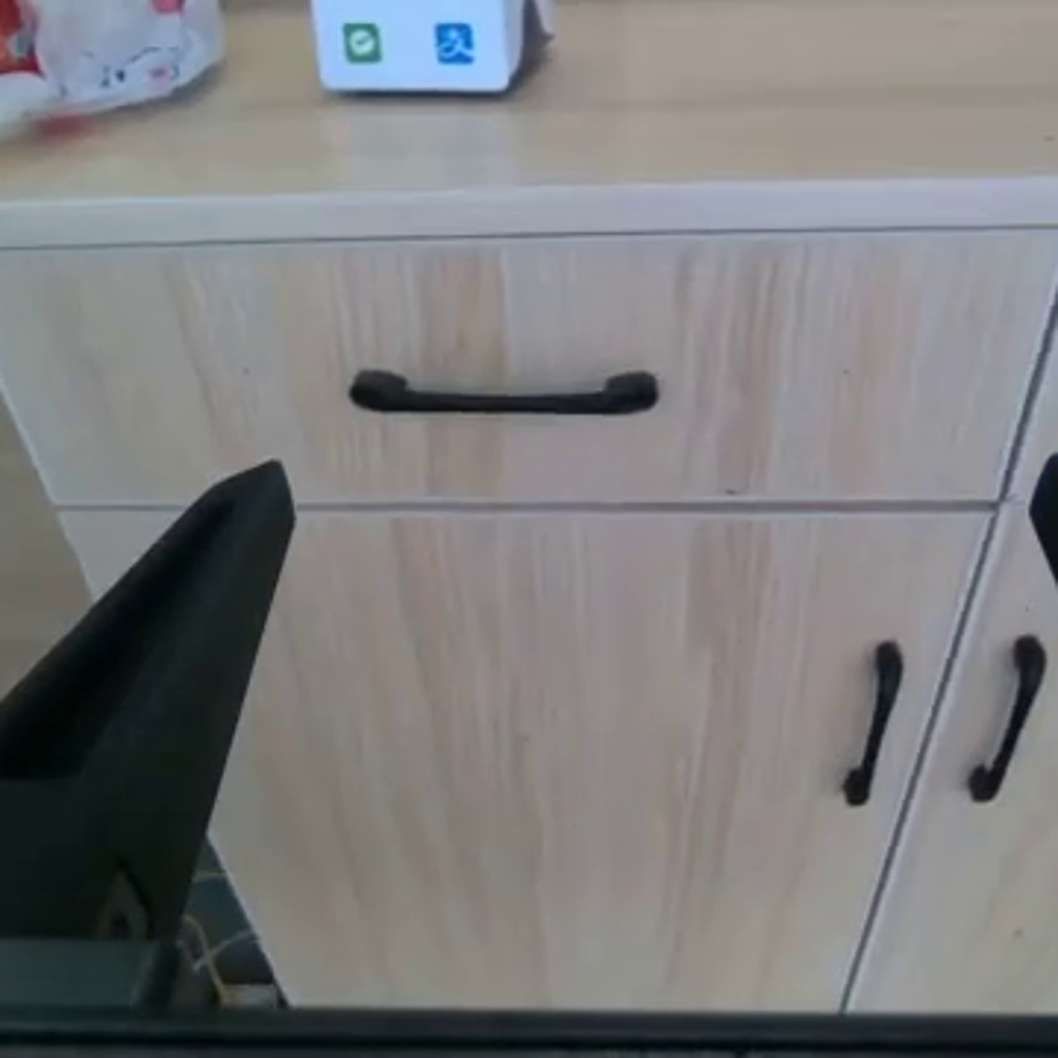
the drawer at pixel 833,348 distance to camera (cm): 42.9
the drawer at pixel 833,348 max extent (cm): 47.0
